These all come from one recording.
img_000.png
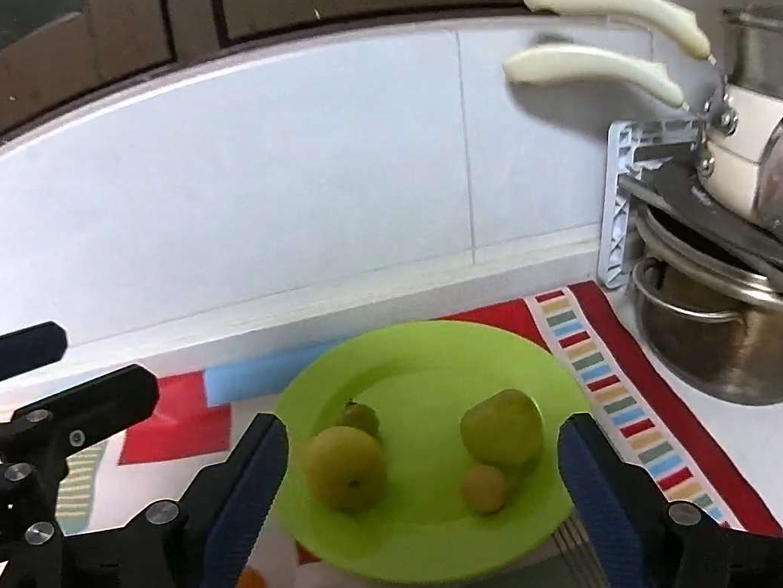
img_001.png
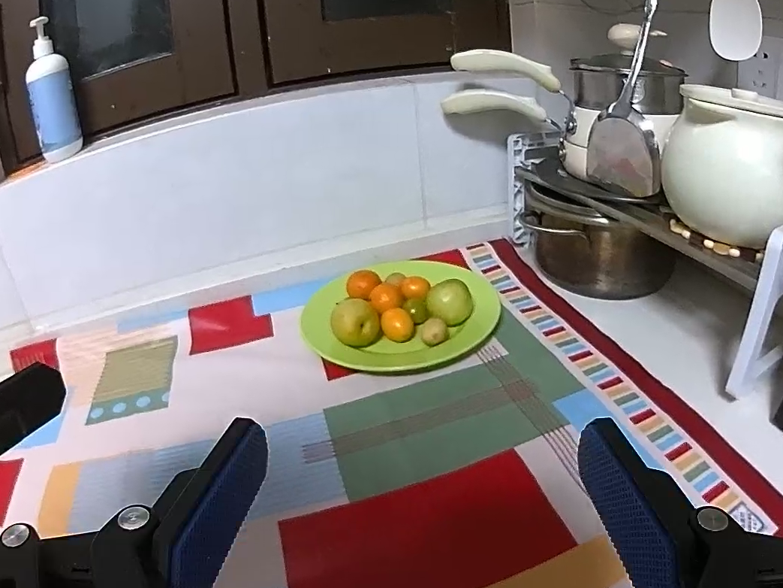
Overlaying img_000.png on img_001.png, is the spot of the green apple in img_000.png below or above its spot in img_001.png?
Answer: below
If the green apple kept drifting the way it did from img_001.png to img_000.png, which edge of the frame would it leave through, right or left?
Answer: right
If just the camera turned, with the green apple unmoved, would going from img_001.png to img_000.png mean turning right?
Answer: no
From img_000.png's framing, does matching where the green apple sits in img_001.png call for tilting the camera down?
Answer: yes
